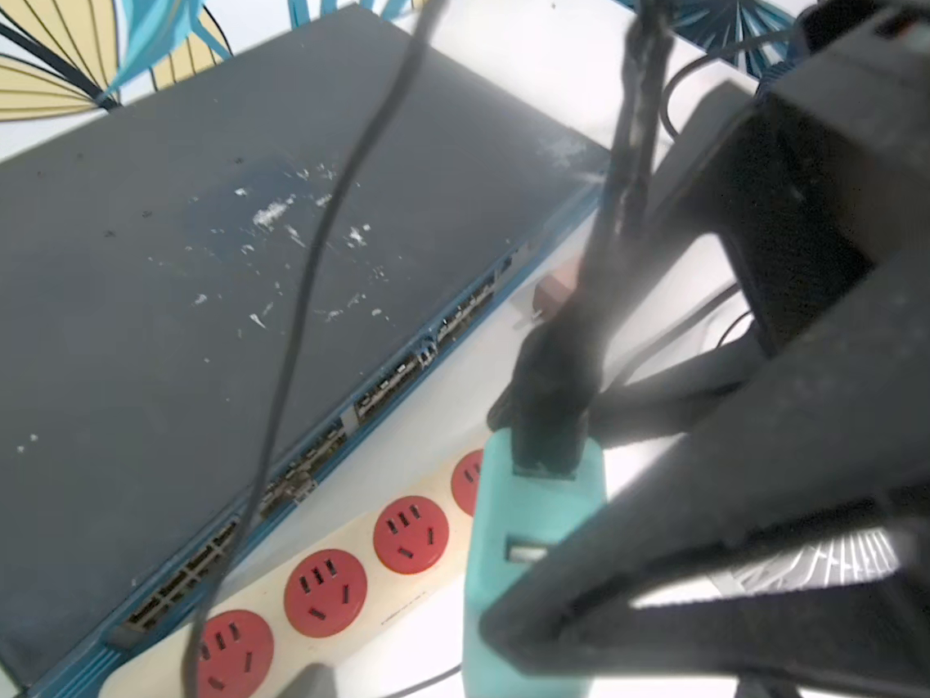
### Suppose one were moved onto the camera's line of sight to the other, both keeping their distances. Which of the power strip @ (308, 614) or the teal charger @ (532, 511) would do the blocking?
the teal charger

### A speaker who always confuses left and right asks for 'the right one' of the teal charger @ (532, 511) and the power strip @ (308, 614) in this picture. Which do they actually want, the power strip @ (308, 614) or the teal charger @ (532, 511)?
the power strip

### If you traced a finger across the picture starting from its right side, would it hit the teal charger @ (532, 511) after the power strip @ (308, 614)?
no

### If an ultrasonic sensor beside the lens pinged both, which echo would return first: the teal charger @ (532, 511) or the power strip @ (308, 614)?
the teal charger

